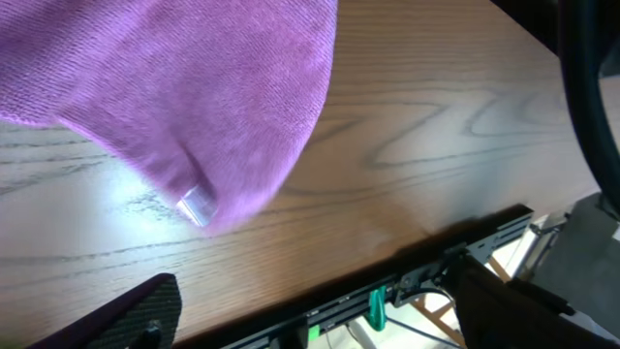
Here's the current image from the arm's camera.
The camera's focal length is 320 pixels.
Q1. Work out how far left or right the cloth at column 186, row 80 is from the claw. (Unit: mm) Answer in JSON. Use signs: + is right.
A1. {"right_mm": -77}

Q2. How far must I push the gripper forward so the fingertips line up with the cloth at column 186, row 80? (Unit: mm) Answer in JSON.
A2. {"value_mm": 128}

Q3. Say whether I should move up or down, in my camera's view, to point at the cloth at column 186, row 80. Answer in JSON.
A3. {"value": "up"}

